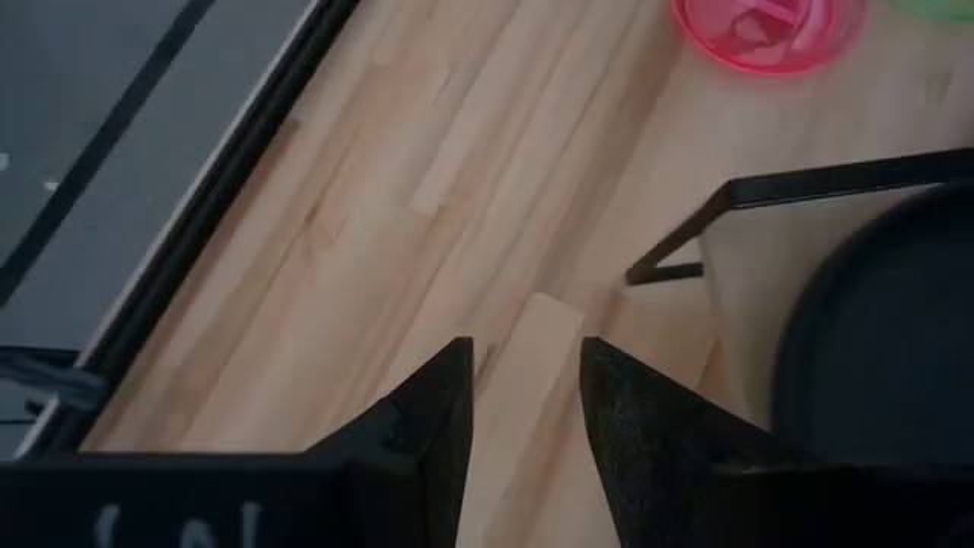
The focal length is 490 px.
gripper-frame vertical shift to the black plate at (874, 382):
down by 4.2 cm
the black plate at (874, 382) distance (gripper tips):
15.1 cm
